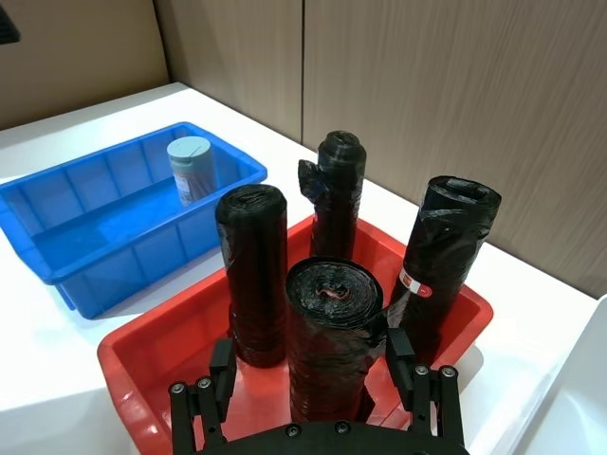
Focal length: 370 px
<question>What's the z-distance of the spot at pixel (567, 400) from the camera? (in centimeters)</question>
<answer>29.7</answer>
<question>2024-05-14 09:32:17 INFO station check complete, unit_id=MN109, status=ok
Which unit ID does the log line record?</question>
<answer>The log line records the unit ID MN109.</answer>
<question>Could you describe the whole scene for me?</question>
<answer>A black gripper reaches toward a red bin holding rolls of black plastic bags on a white surface. Beside it is a blue bin with a small pale cylindrical container inside. Wood-grain panels stand behind the bins.</answer>
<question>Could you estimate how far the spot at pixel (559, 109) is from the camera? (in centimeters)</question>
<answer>33.1</answer>
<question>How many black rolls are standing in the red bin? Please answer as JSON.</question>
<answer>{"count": 4}</answer>
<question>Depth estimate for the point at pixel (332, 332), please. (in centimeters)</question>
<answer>16.4</answer>
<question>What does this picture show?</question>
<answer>It shows a gripper's view of rolls of black plastic bags in a red bin, next to a blue bin on a white surface.</answer>
